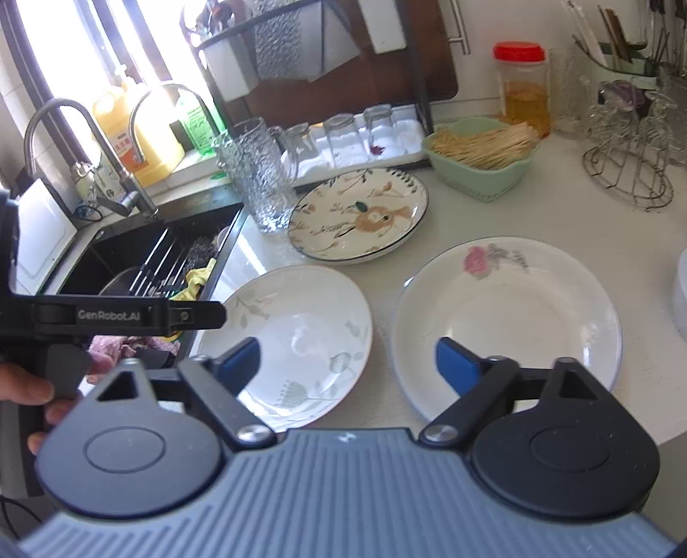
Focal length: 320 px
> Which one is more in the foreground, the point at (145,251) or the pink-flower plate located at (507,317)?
The pink-flower plate located at (507,317).
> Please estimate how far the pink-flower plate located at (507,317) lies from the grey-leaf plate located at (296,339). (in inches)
8.2 inches.
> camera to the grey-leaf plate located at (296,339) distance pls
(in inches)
12.6 inches.
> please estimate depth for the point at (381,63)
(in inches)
17.1 inches.
